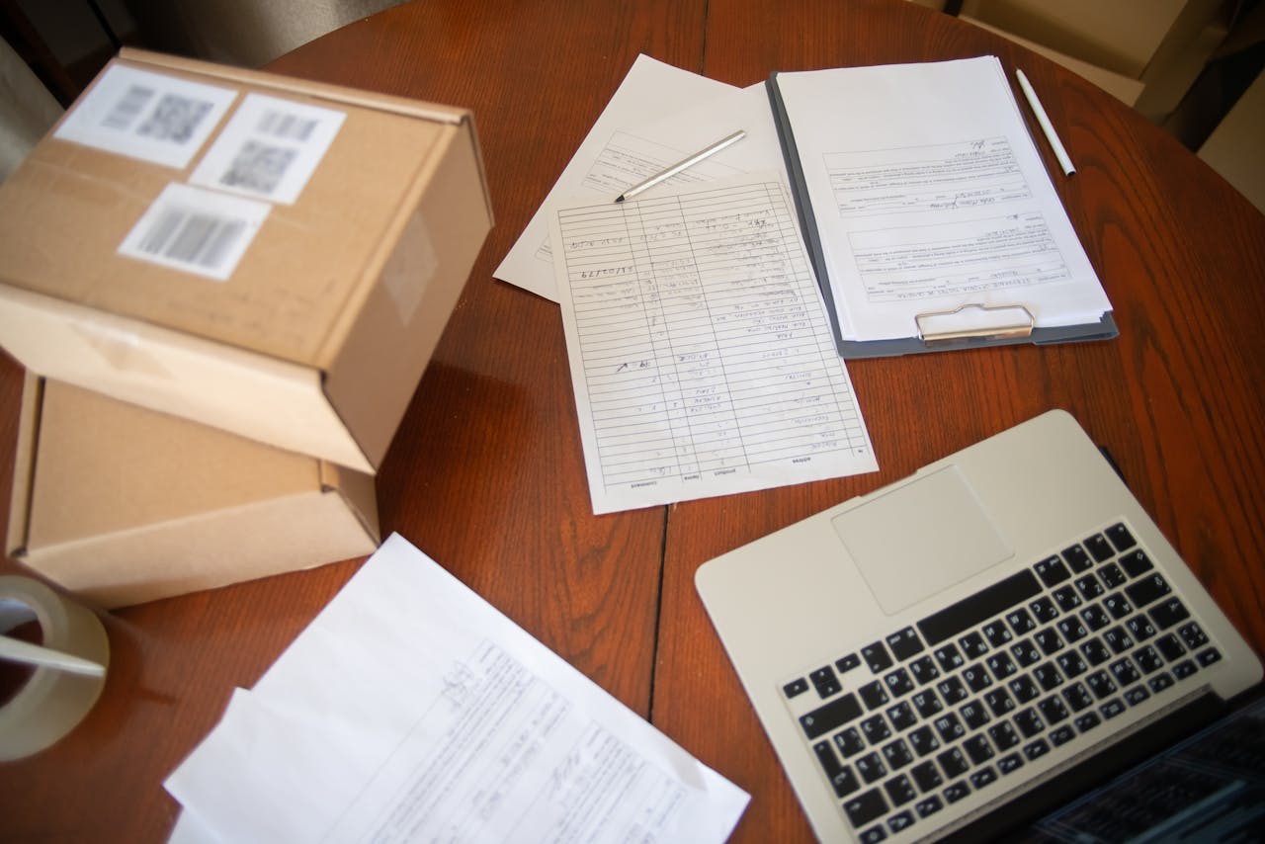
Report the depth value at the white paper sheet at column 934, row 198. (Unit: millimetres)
about 790 mm
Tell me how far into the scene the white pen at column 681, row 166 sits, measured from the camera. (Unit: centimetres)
about 80.6 cm
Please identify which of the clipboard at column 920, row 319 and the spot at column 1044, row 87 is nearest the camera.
the clipboard at column 920, row 319
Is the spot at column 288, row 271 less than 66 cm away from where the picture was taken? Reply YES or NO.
YES
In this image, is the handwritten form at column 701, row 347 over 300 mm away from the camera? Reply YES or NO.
YES
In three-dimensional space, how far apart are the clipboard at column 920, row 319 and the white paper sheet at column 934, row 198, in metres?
about 0.132 m
